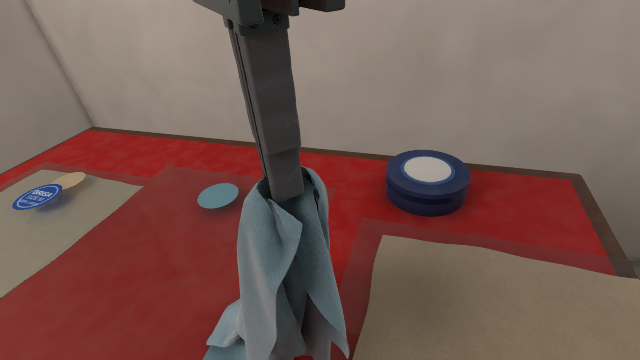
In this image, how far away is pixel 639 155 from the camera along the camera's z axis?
1143 mm

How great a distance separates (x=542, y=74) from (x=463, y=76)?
0.253 metres

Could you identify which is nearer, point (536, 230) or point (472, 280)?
point (472, 280)

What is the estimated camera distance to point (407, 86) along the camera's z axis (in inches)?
49.80

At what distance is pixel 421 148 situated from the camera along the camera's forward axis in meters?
1.402

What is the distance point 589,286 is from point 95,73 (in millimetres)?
2268

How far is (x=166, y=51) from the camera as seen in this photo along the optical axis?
1.537 metres

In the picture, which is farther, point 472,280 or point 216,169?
point 216,169

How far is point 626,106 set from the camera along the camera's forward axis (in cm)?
107.0

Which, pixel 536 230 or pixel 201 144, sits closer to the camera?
pixel 536 230

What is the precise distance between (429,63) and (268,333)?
1.173 metres

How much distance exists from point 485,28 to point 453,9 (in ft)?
0.417

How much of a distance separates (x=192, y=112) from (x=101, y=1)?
631 millimetres

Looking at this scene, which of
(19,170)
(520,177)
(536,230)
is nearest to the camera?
(536,230)

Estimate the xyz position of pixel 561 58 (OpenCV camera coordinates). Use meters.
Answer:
(0.809, -0.407, 1.050)

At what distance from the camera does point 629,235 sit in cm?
132.8

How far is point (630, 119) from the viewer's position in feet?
3.568

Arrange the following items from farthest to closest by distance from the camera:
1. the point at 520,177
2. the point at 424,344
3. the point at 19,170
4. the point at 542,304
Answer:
the point at 19,170
the point at 520,177
the point at 542,304
the point at 424,344

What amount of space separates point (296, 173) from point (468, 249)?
50.0 centimetres

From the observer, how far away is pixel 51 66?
177.8cm

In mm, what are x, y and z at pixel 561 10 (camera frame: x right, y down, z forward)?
(755, -530, 980)

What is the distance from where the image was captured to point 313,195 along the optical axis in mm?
258

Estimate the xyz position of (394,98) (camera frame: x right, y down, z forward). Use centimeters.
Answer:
(31.2, -34.1, 131.0)
